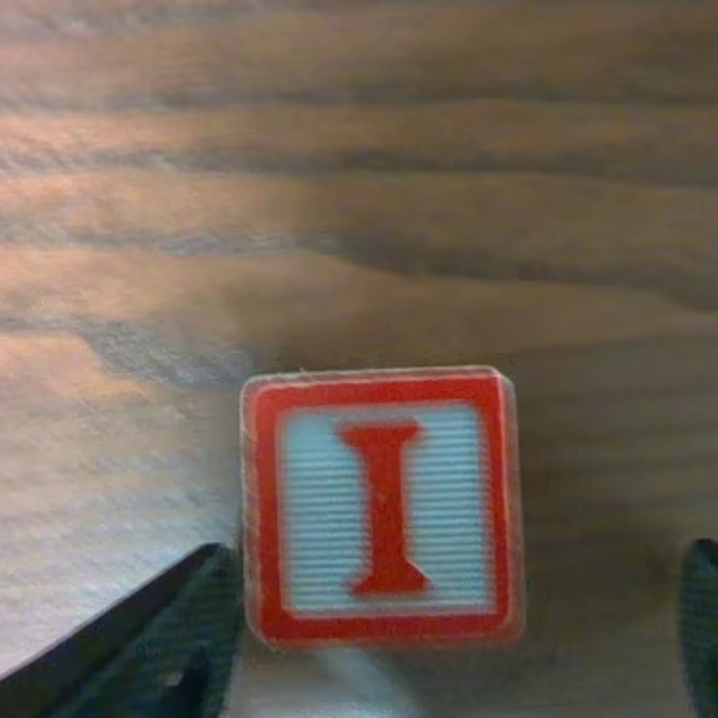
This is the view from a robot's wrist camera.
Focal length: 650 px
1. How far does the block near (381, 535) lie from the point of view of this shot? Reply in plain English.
From where the picture was taken, the block near (381, 535) is about 72 mm away.
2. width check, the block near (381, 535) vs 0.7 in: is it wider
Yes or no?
Yes.
